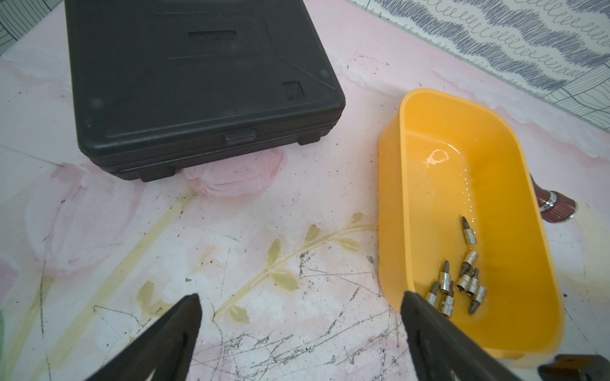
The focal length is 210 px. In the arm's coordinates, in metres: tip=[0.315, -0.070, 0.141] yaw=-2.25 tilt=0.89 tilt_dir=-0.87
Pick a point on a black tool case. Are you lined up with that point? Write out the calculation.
Black tool case: at (202, 81)
Spot straight below the gripper: (272, 293)
Offset right in the picture ~ -0.077 m
Offset up in the picture ~ 0.160 m
Picture right, in the arm's axes = (cos(yaw), sin(yaw)) = (cos(-2.25), sin(-2.25)) = (-0.628, -0.778)
Picture up, in the arm's axes = (-sin(yaw), cos(yaw)) = (0.778, -0.628)
Move = offset right * picture right + offset up * picture up = -0.077 * (-0.628, -0.778) + 0.160 * (0.778, -0.628) = (0.173, -0.041) m
Target = tip + move = (0.315, -0.070) + (0.173, -0.041) = (0.488, -0.111) m
Length of the move = sqrt(0.173**2 + (-0.041)**2) = 0.178 m
Lined up (within 0.02 m)? 0.178 >= 0.02, so no
